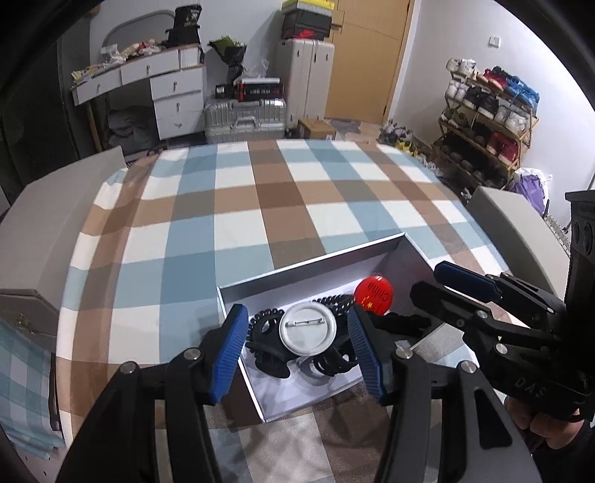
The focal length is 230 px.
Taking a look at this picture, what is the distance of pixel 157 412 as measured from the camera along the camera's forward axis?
5.22 inches

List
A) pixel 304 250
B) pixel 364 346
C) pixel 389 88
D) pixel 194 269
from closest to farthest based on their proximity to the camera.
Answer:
1. pixel 364 346
2. pixel 194 269
3. pixel 304 250
4. pixel 389 88

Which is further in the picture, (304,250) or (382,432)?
(304,250)

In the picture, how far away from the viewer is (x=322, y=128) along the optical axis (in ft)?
4.094

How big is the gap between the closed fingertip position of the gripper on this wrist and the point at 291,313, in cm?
4.0

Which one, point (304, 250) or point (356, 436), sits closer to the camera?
point (356, 436)

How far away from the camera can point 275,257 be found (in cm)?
25.5

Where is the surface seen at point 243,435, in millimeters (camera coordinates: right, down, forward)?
(-43, 145, 136)

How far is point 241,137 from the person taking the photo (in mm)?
1158

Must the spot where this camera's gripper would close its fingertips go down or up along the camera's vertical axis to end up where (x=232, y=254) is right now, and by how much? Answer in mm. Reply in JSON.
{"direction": "up", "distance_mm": 34}

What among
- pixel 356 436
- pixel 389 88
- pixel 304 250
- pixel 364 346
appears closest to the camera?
pixel 364 346

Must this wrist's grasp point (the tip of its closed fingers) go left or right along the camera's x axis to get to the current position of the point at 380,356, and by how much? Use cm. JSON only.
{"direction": "right", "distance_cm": 3.0}

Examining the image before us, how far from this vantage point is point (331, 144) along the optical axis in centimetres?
47.5

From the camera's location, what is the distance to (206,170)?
361mm

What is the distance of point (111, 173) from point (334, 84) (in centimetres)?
201.7

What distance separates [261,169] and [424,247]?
11.46 inches

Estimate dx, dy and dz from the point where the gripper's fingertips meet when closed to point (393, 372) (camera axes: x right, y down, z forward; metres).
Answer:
(0.034, 0.007, -0.062)

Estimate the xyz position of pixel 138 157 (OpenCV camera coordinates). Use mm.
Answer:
(-1117, -677, 1213)

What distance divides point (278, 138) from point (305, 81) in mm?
445

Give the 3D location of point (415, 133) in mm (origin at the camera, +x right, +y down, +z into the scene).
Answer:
(1124, -1142, 1750)

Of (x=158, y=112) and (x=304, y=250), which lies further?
(x=158, y=112)

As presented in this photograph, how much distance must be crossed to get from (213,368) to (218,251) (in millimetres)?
197

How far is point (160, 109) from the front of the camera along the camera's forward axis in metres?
1.049

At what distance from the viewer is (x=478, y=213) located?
38.4 cm

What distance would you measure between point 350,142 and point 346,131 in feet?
4.797

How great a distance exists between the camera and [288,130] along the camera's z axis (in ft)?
4.632

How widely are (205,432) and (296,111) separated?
63.24 inches
